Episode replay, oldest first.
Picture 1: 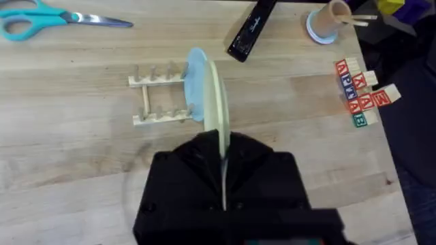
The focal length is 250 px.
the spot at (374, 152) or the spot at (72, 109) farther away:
The spot at (374, 152).
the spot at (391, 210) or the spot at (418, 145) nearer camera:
The spot at (391, 210).
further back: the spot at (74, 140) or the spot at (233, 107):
The spot at (233, 107).
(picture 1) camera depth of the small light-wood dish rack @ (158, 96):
43.5 cm.
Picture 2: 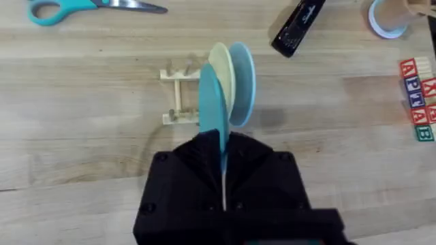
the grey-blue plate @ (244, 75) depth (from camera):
30.3 cm.
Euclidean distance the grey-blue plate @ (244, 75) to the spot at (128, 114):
18.4 cm.
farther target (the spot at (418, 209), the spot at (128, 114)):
The spot at (418, 209).
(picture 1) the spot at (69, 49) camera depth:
41.3 cm.
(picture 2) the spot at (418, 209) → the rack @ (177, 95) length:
45.6 cm.
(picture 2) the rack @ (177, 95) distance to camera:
37.9 cm.
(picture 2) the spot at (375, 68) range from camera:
45.8 cm.
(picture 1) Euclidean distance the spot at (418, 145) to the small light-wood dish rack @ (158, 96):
109.6 cm.
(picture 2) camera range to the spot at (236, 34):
41.8 cm.
